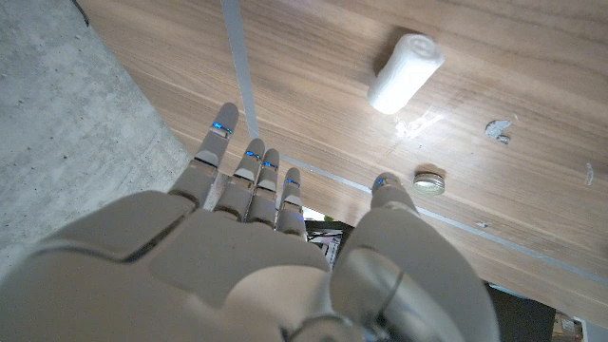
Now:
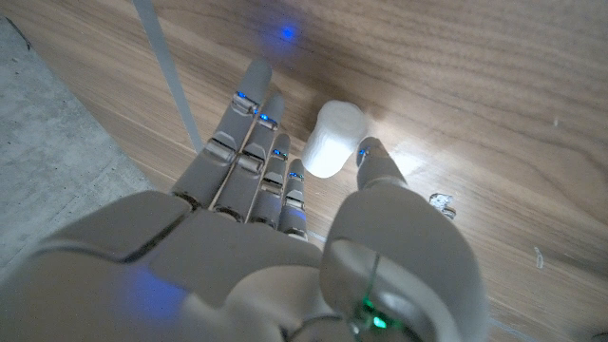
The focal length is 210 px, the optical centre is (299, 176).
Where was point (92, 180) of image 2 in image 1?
[144, 151]
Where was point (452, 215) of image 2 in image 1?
[507, 140]
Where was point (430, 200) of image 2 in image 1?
[486, 130]
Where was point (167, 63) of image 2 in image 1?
[234, 19]
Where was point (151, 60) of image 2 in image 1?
[217, 18]
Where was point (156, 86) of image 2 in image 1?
[216, 47]
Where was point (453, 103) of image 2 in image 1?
[534, 19]
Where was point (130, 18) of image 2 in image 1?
out of view
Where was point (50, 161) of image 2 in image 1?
[112, 134]
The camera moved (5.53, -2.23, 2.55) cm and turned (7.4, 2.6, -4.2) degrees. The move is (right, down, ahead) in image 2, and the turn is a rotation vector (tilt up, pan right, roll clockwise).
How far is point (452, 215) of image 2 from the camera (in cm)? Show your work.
Match in image 1: (507, 140)
Lens distortion: small
With the camera's turn undone = (507, 140) rotated by (-7.4, -2.6, 4.2) degrees = (488, 183)
Disparity in x = 488 - 452 = 36 px
Pixels from centre = 488 - 299 = 189 px
Depth = (focal length · move right - pixels from centre · move ahead) / disparity = (210 · 5.53 - 189 · 2.55) / 36 = (1161.3 - 481.95) / 36 = 679.35 / 36 = 18.9 cm
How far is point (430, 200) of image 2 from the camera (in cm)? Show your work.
Match in image 1: (486, 130)
Lens distortion: small
With the camera's turn undone = (486, 130) rotated by (-7.4, -2.6, 4.2) degrees = (469, 172)
Disparity in x = 469 - 430 = 39 px
Pixels from centre = 469 - 299 = 170 px
Depth = (focal length · move right - pixels from centre · move ahead) / disparity = (210 · 5.53 - 170 · 2.55) / 39 = (1161.3 - 433.5) / 39 = 727.8 / 39 = 18.7 cm
